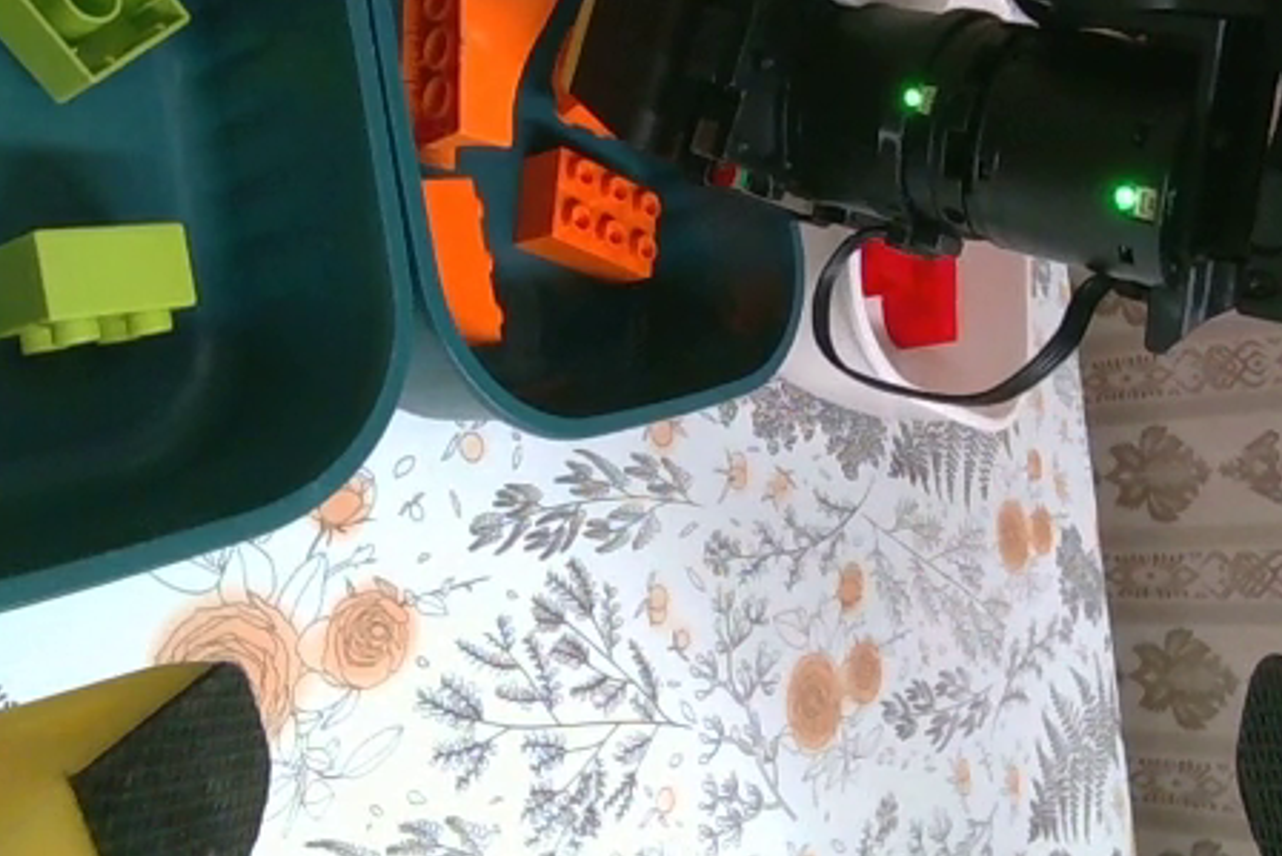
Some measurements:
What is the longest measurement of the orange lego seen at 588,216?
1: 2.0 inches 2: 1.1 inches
1
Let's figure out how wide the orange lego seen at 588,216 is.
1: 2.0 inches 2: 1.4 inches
2
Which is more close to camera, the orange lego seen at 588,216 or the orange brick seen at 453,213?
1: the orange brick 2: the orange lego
1
